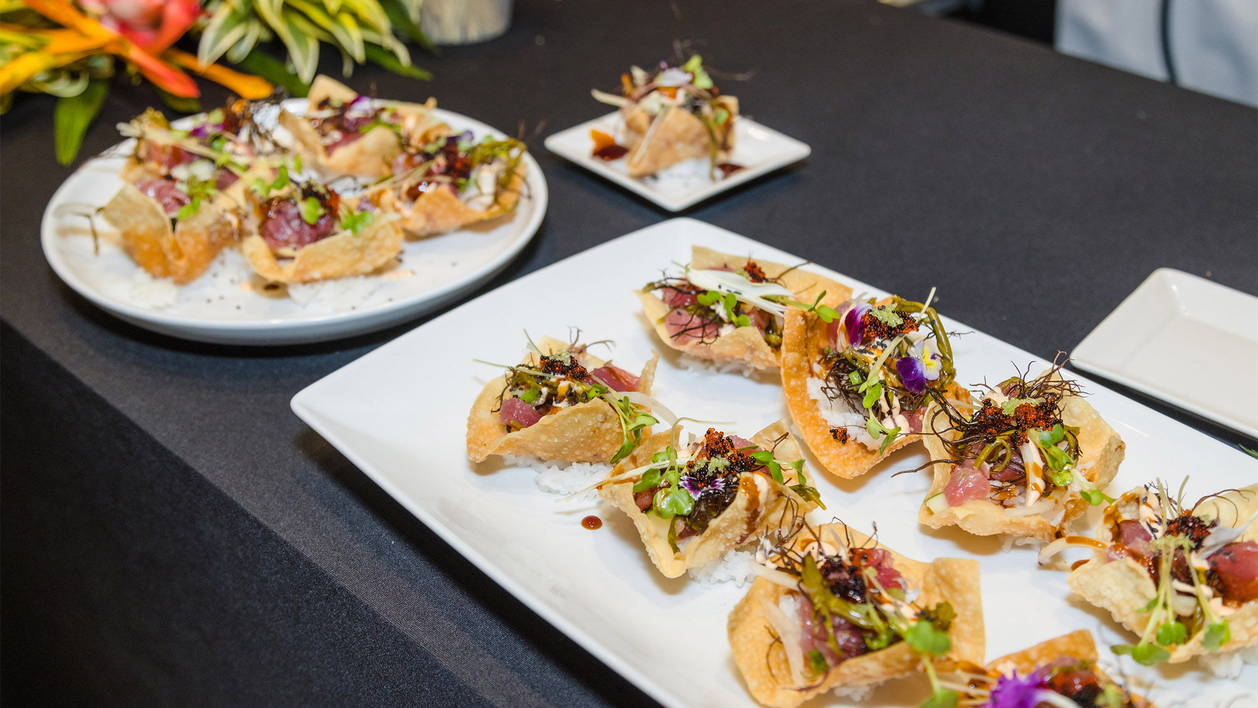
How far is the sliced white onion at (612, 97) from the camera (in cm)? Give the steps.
Edge pixels: (590, 92), (630, 103)
Actual size ≈ 2.5 cm
Size in the image = √((630 - 590)² + (103 - 92)²) = 41 px
Focal length ≈ 1730 px
Depth = focal length × actual size / size in the image = 1730 × 2.5 / 41 = 105.5 cm
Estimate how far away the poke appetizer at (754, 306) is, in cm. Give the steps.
Edge pixels: (638, 292), (850, 296)
Actual size ≈ 10.6 cm
Size in the image = √((850 - 638)² + (296 - 292)²) = 212 px
Depth = focal length × actual size / size in the image = 1730 × 10.6 / 212 = 86.5 cm
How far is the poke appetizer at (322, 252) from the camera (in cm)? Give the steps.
Edge pixels: (248, 262), (403, 238)
Actual size ≈ 8.3 cm
Size in the image = √((403 - 248)² + (262 - 238)²) = 157 px
Depth = focal length × actual size / size in the image = 1730 × 8.3 / 157 = 91.5 cm
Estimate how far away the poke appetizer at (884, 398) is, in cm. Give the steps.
Edge pixels: (783, 391), (966, 392)
Actual size ≈ 8.7 cm
Size in the image = √((966 - 783)² + (392 - 391)²) = 183 px
Depth = focal length × actual size / size in the image = 1730 × 8.7 / 183 = 82.2 cm
